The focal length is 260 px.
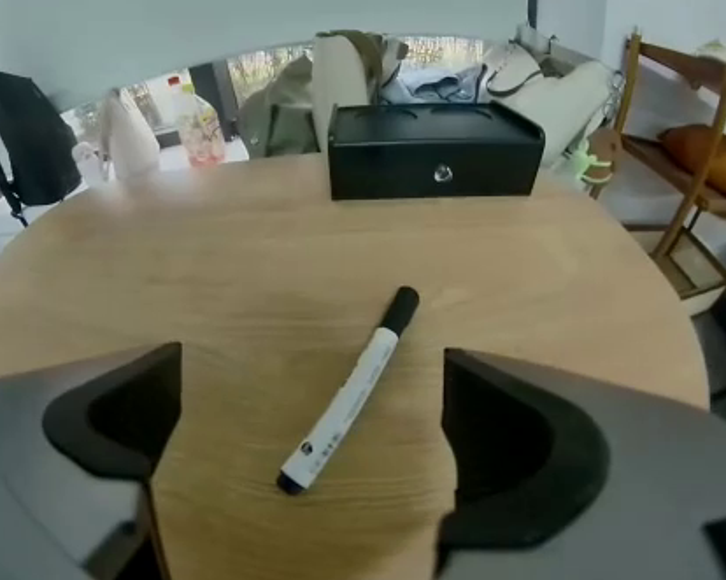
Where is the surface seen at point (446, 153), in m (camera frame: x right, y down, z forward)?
(0.095, -0.142, 0.261)

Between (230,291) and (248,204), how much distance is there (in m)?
0.144

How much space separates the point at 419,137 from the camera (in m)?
0.257

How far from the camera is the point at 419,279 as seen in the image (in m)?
0.232

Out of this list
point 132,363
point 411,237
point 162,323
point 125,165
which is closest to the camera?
point 132,363

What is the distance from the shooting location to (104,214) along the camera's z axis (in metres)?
0.299

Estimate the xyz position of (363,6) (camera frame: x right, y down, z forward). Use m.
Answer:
(0.040, -0.646, 0.402)

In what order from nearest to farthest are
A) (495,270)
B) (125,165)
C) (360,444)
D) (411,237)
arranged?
1. (360,444)
2. (495,270)
3. (411,237)
4. (125,165)

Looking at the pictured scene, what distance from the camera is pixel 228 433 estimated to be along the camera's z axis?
152mm

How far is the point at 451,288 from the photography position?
22.5 centimetres

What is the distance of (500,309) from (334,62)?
41.9cm

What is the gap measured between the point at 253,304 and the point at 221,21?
0.698 meters

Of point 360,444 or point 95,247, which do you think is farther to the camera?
point 95,247

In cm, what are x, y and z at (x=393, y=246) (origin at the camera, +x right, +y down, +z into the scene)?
(3.0, -4.1, 25.7)

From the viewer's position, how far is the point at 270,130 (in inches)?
16.11

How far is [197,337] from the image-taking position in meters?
0.190

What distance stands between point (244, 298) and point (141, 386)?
0.490 feet

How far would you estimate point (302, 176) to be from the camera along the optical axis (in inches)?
13.70

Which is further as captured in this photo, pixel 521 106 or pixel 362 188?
pixel 521 106

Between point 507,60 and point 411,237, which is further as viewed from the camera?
point 507,60

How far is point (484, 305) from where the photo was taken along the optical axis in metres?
0.215

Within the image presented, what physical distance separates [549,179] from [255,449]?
18.01 inches

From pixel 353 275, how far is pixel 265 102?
41.5cm
